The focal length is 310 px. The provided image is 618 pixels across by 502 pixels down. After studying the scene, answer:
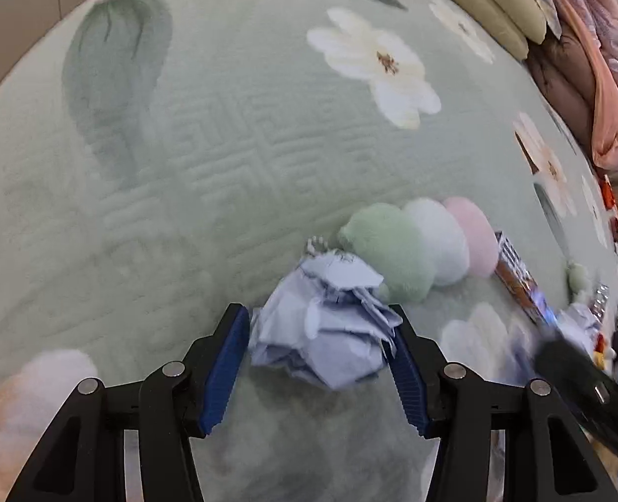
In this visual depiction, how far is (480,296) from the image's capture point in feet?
0.599

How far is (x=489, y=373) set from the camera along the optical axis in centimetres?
17.0

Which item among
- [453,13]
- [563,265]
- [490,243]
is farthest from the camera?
[453,13]

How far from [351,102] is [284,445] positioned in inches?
7.56

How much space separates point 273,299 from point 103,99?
0.413 ft

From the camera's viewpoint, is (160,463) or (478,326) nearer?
(160,463)

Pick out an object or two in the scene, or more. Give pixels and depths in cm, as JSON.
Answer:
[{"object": "long orange snack box", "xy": [519, 279], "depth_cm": 18.3}, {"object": "crumpled pale blue paper ball", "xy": [326, 339], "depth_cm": 9.3}, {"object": "green flowered bedspread", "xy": [216, 125], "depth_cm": 13.3}]

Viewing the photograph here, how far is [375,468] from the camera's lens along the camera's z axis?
121 mm

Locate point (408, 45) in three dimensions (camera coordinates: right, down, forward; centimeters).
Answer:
(10.1, -20.7, 24.6)

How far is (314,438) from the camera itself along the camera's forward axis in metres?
0.114

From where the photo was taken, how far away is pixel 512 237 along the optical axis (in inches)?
8.83

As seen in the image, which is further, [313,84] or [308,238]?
[313,84]

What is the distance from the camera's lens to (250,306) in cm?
11.9

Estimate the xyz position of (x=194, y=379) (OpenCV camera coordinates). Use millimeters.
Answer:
(-31, 36, 75)

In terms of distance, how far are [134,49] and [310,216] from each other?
0.139m

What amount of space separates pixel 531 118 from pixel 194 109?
1.764ft

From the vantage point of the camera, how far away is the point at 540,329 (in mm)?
205

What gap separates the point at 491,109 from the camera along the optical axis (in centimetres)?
29.4
